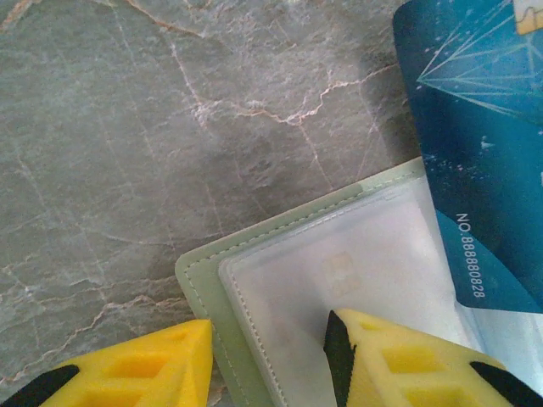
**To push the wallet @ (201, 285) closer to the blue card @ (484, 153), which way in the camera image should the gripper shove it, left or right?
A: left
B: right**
B

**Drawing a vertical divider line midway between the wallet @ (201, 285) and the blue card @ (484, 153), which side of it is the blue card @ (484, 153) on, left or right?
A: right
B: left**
A

